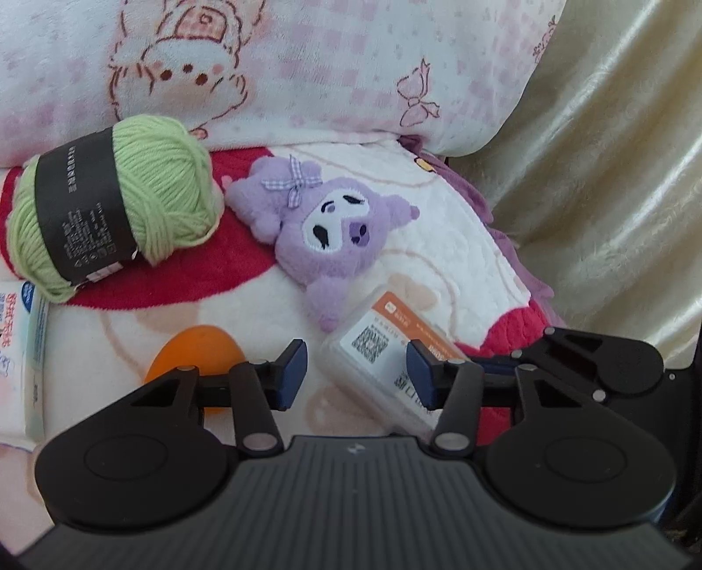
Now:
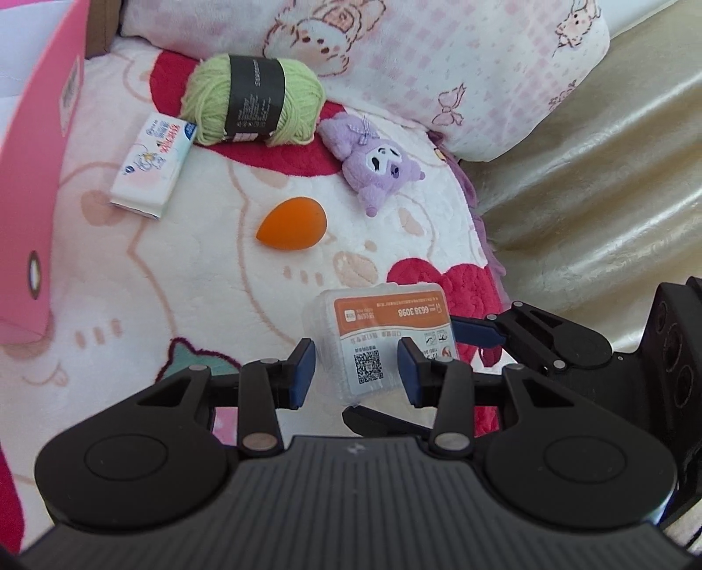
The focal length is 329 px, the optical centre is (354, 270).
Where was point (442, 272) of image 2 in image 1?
[478, 345]
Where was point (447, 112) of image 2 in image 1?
[415, 104]
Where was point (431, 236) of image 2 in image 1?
[448, 299]
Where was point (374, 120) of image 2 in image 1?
[318, 151]
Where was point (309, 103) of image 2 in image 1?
[172, 179]
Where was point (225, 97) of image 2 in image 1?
[36, 234]
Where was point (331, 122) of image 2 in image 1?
[240, 185]
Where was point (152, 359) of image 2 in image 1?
out of view
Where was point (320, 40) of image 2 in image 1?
[188, 67]
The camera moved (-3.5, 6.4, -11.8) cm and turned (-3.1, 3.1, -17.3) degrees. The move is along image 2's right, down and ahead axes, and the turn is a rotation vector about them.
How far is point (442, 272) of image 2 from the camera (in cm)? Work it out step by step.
In image 1: (478, 345)
Lens distortion: too large to triangulate
Estimated depth ≈ 34.9 cm
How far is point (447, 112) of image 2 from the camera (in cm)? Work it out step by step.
In image 1: (415, 104)
Lens distortion: too large to triangulate
Estimated depth ≈ 40.1 cm
